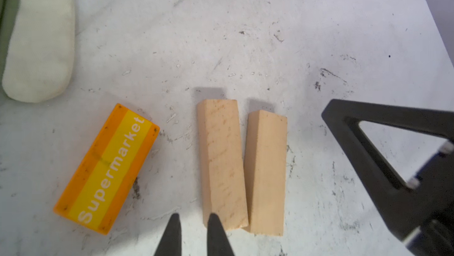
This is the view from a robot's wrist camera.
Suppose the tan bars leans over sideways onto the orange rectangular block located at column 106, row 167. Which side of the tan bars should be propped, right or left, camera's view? Left.
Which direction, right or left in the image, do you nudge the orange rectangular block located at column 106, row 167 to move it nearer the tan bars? Right.
